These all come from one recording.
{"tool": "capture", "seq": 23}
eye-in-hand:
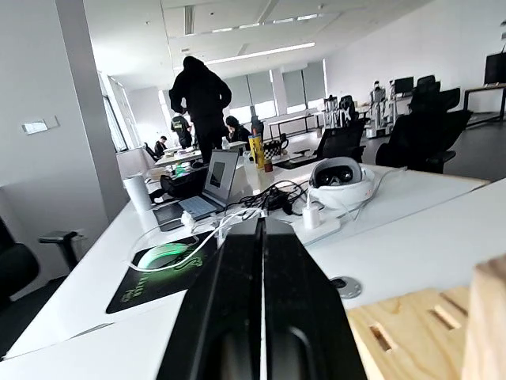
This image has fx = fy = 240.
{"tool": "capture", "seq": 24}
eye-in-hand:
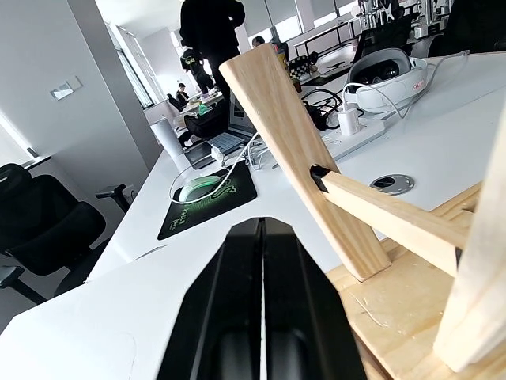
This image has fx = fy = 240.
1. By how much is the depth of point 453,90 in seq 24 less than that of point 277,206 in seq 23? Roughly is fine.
10in
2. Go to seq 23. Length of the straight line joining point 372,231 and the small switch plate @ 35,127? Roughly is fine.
95in
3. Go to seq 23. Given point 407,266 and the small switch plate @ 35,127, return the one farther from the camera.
The small switch plate @ 35,127
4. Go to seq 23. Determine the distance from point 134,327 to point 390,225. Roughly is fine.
22in
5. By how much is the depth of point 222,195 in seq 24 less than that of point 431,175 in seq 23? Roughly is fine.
9in
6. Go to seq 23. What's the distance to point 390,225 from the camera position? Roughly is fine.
22in
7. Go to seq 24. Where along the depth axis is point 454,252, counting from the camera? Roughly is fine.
4in
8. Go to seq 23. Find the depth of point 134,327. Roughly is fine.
17in
